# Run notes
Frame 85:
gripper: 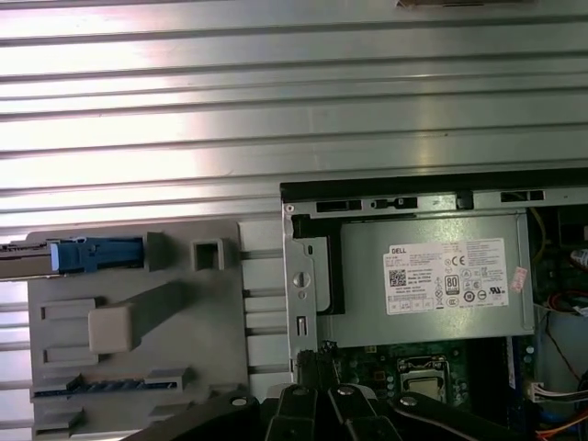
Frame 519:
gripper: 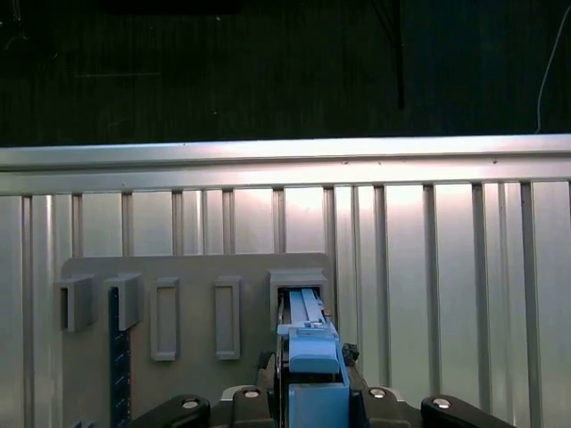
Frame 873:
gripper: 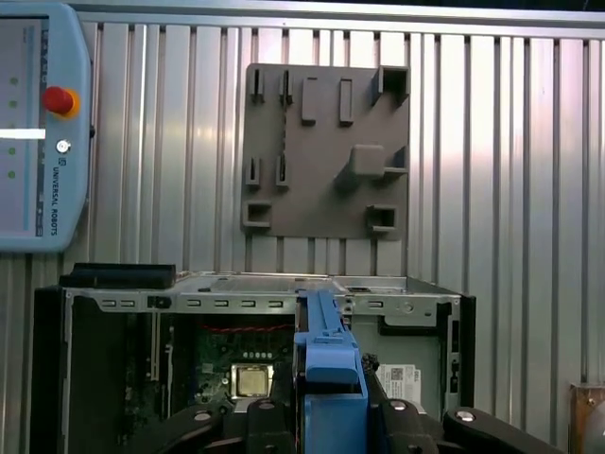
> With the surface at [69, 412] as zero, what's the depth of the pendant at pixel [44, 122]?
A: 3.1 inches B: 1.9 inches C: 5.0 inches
C
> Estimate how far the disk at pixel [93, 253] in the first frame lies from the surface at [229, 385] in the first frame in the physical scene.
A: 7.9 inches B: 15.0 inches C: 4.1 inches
A
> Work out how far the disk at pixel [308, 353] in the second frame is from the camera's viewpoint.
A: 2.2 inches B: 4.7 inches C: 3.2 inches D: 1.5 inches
B
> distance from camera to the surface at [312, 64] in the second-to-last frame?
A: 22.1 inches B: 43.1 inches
B
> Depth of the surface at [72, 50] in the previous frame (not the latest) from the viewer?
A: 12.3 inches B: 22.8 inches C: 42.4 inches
C
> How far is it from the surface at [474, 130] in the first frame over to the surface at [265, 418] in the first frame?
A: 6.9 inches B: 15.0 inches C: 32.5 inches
B
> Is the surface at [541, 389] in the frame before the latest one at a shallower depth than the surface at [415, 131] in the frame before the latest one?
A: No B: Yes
B
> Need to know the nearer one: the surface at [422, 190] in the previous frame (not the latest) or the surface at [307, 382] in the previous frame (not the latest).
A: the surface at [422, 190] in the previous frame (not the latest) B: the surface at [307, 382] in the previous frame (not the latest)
B
